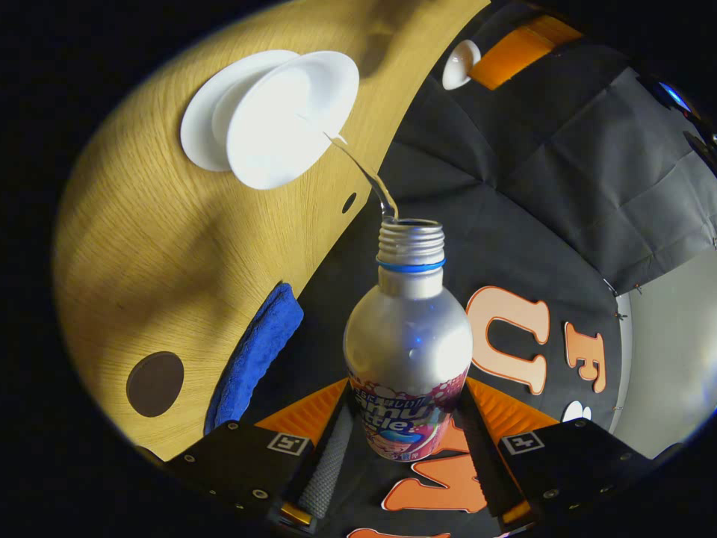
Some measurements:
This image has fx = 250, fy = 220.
Compute the norm of the vector from the point at (494, 204) to the point at (213, 220).
1: 26.4 inches 2: 42.6 inches

1

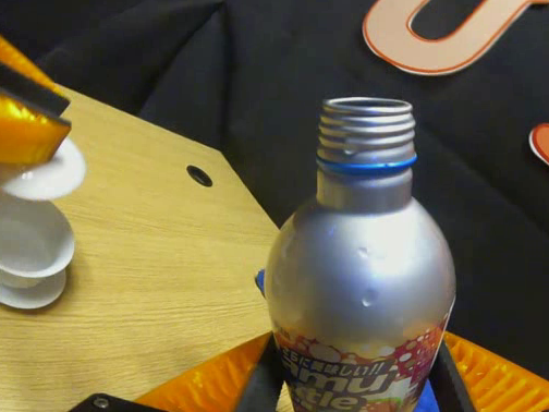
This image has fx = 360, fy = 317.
Compute the norm of the vector from the point at (221, 299) to the point at (154, 11).
1: 26.8 inches 2: 53.8 inches

1

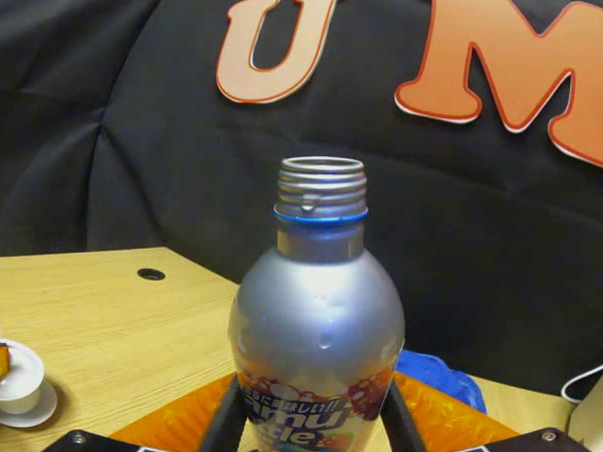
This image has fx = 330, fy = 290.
Compute the norm of the vector from the point at (418, 168) to the point at (68, 194).
1: 30.3 inches 2: 59.6 inches 3: 15.4 inches 4: 7.9 inches

1

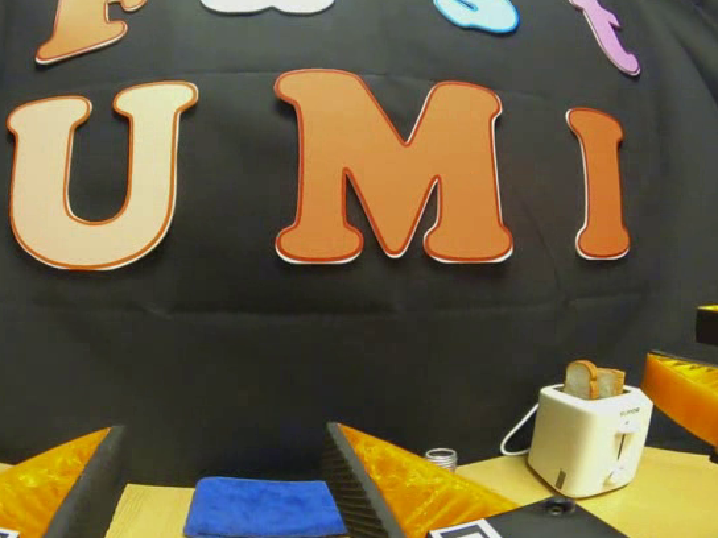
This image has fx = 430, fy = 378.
Compute the norm of the vector from the point at (259, 293) to the point at (502, 124).
1: 19.0 inches 2: 9.0 inches

1

